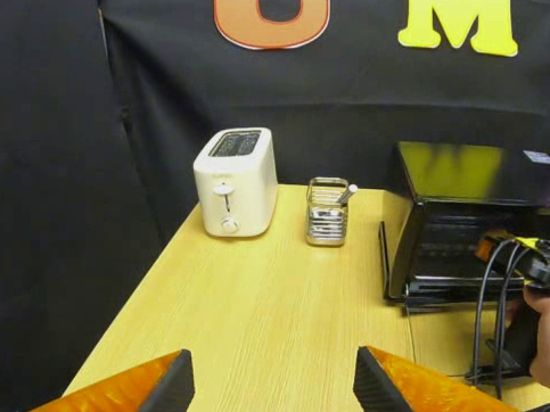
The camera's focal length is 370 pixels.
The spot at pixel column 101, row 115 — depth? Use inches.
29.3 inches

Along the viewing direction, how far away is the spot at pixel column 525, row 63? Use inches.
27.5 inches

Measure the spot at pixel column 228, row 388 to the spot at pixel column 525, row 63, straight line. Use inches.
39.6 inches

